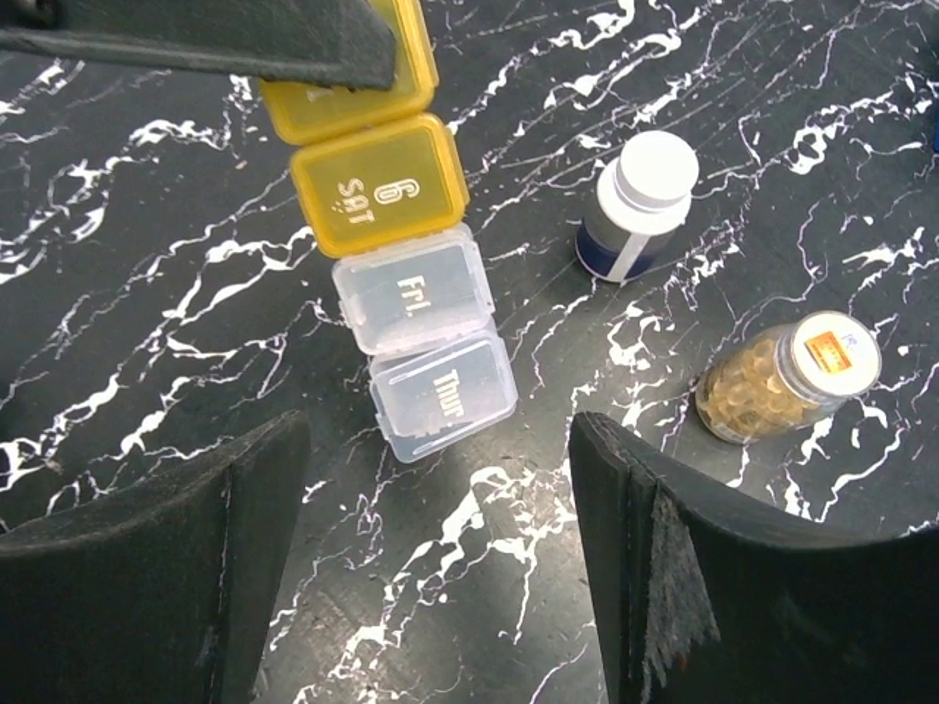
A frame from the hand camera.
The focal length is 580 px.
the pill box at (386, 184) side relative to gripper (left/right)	Left
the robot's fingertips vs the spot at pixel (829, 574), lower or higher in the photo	Higher
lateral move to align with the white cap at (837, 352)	167 mm to the right
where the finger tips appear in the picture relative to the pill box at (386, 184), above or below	Below
